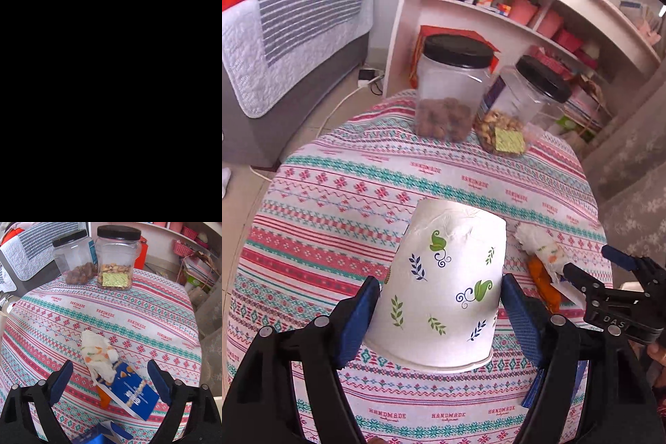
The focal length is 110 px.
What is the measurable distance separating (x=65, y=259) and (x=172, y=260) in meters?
1.02

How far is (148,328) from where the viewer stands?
215 millimetres

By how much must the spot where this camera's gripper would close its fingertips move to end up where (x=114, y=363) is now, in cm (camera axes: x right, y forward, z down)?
(0.5, 4.1, 1.4)

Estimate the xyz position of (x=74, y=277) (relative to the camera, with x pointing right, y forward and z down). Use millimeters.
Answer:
(-102, 256, -158)

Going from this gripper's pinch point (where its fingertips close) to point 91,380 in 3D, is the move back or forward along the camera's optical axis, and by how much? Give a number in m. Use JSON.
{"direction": "forward", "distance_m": 0.044}

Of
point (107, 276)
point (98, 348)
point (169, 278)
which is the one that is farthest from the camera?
point (169, 278)

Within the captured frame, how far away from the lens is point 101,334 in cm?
21.3

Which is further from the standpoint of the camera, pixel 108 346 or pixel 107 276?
pixel 107 276

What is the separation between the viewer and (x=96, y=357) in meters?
0.14

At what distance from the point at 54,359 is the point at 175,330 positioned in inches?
10.72

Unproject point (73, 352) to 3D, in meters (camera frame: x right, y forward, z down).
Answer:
(-0.074, 0.195, 0.039)

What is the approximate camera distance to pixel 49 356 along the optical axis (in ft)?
0.62

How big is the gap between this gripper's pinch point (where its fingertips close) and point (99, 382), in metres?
0.04

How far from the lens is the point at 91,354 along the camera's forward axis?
139 mm

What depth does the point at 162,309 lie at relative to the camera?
0.785 feet

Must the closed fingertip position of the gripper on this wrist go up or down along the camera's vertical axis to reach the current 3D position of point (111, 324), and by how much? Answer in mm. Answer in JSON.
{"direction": "up", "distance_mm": 55}

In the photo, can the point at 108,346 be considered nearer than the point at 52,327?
Yes

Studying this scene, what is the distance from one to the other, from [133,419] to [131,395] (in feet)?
0.21

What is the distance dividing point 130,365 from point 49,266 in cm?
76.2

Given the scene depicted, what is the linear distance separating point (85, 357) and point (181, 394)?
0.12 metres

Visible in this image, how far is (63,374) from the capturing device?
0.09 meters

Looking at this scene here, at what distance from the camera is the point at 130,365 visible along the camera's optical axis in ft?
0.60

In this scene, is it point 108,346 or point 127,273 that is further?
point 127,273

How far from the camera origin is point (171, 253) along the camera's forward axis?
2.133 feet

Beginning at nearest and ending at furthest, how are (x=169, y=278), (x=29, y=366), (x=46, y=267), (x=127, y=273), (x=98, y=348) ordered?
1. (x=98, y=348)
2. (x=29, y=366)
3. (x=127, y=273)
4. (x=46, y=267)
5. (x=169, y=278)

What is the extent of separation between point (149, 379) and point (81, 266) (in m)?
0.30

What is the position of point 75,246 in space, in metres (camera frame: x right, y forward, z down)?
(-0.080, 0.166, -0.196)
